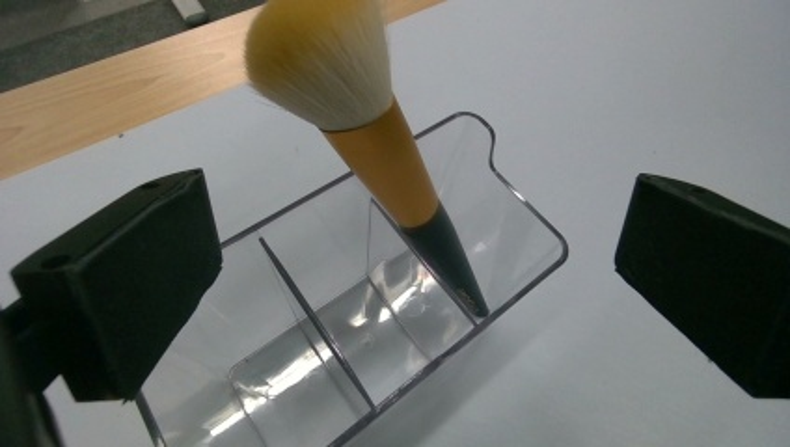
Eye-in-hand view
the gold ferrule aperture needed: 1.8 cm.
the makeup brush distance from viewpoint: 7.7 cm.
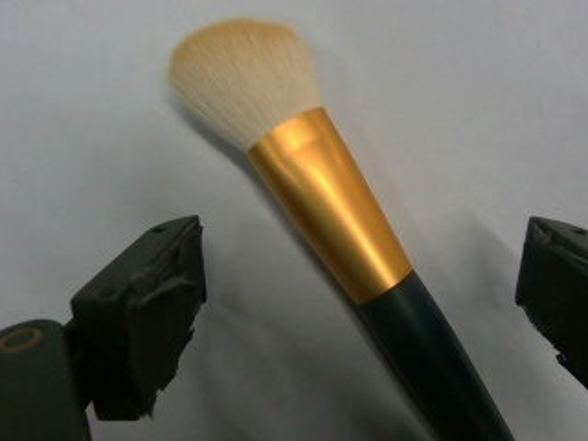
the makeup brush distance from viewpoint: 9.6 cm.
